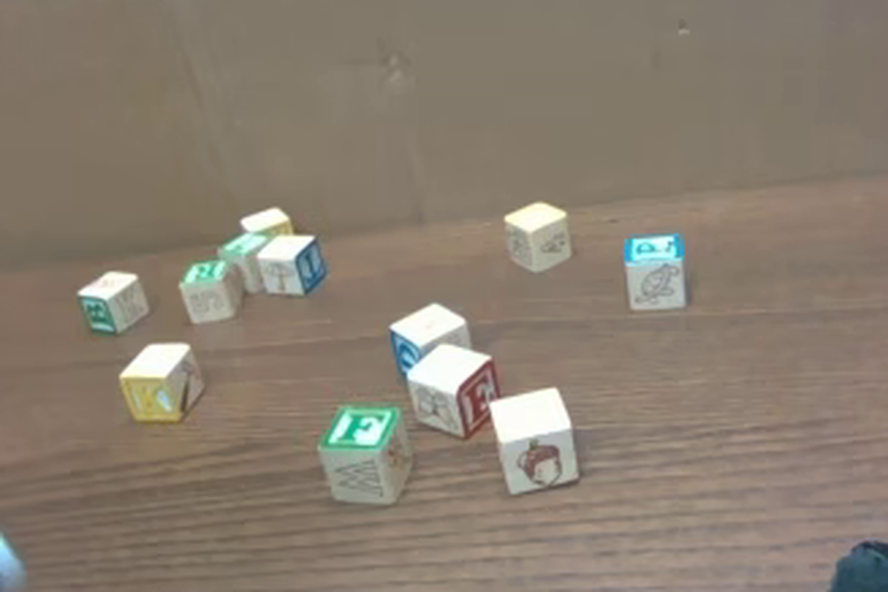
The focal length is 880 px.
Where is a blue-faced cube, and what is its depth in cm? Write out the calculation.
Pixel: (650, 251)
Edges: (655, 234), (655, 308)
Span in the image = 308 - 234 = 74 px
Actual span: about 4.0 cm
Depth = focal length * actual span / span in the image = 880 * 4.0 / 74 = 47.6 cm
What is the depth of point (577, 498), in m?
0.37
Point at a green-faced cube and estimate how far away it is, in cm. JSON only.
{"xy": [112, 297], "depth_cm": 58.2}
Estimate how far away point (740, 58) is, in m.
0.56
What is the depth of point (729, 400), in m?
0.40
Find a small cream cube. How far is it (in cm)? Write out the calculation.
Pixel: (536, 226)
Edges: (532, 203), (543, 270)
Span in the image = sqrt((543 - 532)^2 + (270 - 203)^2) = 68 px
Actual span: about 4.2 cm
Depth = focal length * actual span / span in the image = 880 * 4.2 / 68 = 54.4 cm
